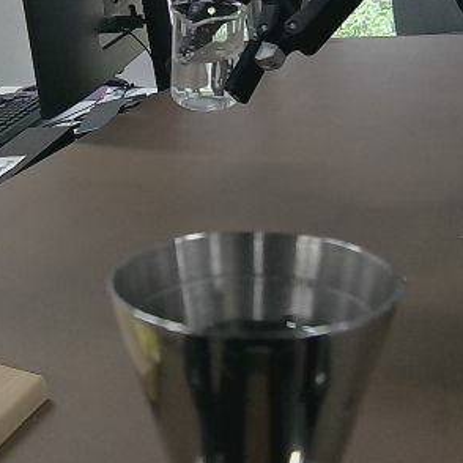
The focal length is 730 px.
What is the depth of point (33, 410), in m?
0.441
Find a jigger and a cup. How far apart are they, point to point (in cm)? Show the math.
Jigger: at (232, 416), depth ≈ 12.4 cm
Cup: at (208, 25), depth ≈ 43.9 cm
Gap in the image plane ≈ 11.7 cm
Depth gap = 43.9 − 12.4 = 31.5 cm
Total distance = √(gap in the image plane² + depth gap²) = √(11.7² + 31.5²) = 33.6 cm
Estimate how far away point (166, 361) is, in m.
0.127
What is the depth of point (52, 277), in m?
0.607
